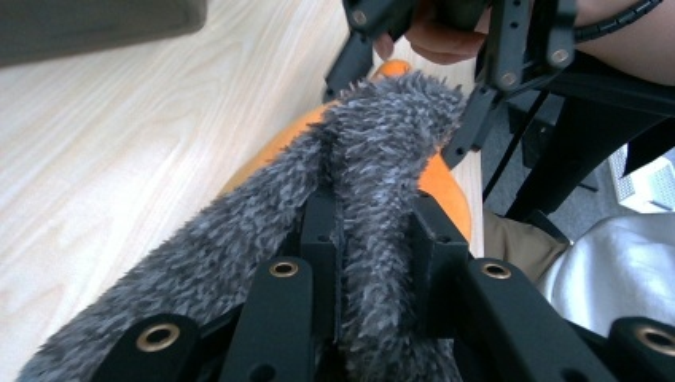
Estimate the real-world distance between the surface at (659, 175) and the surface at (104, 19). Roughly is fine. 67 inches
Estimate the real-world distance between the surface at (136, 102) and the surface at (126, 45). Roughly is fine. 3 inches
Estimate the real-world distance between the surface at (282, 190) and the surface at (202, 56). Roughly is fine. 10 inches
Between the surface at (468, 118) and the surface at (202, 56), what's closest to the camera? the surface at (468, 118)
